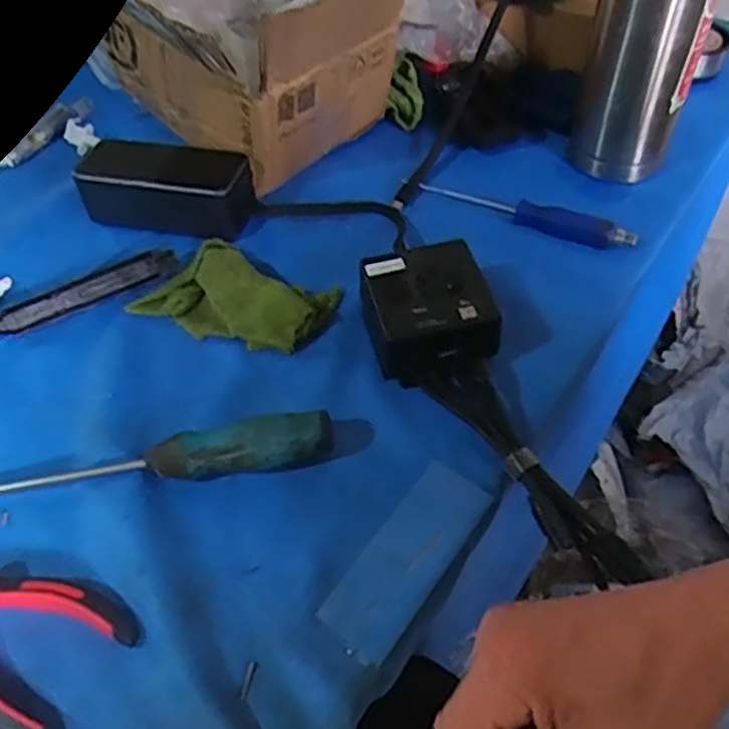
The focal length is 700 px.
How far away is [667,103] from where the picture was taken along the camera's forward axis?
522 mm

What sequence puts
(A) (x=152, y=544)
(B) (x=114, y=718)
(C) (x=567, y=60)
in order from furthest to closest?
1. (C) (x=567, y=60)
2. (A) (x=152, y=544)
3. (B) (x=114, y=718)

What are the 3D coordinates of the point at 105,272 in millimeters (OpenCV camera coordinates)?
(-188, -67, 511)

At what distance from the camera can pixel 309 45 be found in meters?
0.495

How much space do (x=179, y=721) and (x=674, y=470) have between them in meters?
0.829

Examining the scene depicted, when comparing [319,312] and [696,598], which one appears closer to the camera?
[696,598]

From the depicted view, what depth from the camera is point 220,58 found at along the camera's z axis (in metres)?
0.448

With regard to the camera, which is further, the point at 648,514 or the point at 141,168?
the point at 648,514

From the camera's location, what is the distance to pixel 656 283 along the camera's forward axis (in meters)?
0.843

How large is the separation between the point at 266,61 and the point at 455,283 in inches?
7.91

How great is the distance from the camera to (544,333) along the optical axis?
0.471 m

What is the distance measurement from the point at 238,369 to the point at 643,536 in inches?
28.01

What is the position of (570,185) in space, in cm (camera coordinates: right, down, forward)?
(16.5, -14.3, 56.3)

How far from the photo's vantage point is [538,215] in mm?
538

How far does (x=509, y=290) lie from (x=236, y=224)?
0.212 m

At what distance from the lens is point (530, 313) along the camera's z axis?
1.587ft

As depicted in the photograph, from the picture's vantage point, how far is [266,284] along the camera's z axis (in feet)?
1.570

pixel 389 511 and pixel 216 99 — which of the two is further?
pixel 216 99

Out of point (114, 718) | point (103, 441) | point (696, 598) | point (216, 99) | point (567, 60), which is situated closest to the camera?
point (696, 598)

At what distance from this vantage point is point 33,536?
0.396 metres

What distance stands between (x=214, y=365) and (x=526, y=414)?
0.204 m

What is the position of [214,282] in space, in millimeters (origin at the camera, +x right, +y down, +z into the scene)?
(-105, -57, 493)
